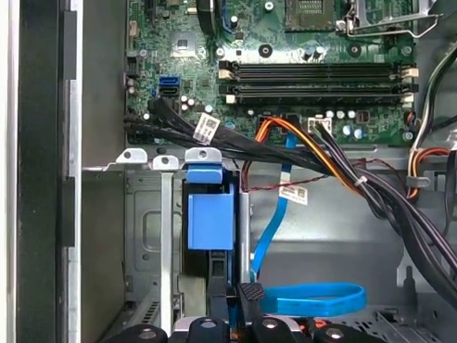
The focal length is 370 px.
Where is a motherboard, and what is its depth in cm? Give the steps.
Position in the image: (251, 28)
Endpoints: (127, 38), (412, 38)
Size in pixels = 412 - 127 = 285 px
Real size ≈ 24.5 cm
Distance from the camera = focal length * real size / size in pixels = 370 * 24.5 / 285 = 31.8 cm
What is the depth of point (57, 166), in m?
0.163
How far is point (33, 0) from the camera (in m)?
0.164
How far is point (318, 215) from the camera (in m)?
0.328
